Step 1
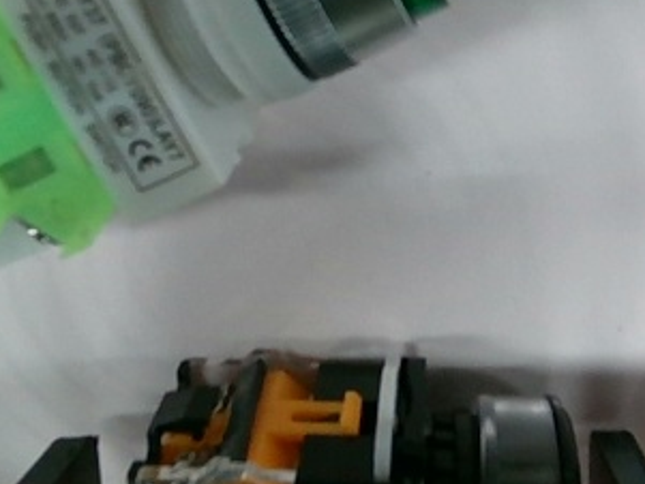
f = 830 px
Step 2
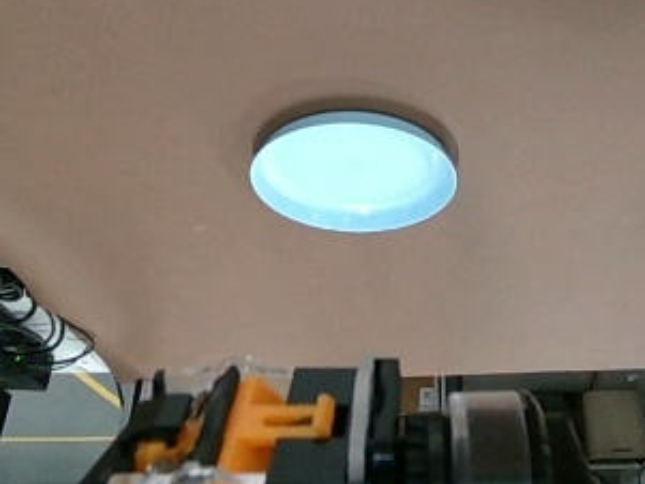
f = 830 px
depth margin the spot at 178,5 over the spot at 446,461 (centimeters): 44.7
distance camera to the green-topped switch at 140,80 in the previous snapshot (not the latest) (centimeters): 10.1
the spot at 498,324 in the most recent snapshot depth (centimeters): 104.9
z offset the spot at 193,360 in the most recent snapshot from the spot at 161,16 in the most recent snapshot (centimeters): 63.8
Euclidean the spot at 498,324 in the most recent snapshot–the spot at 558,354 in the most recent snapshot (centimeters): 13.8
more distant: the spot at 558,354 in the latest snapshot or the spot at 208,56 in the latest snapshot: spot at 558,354 in the latest snapshot
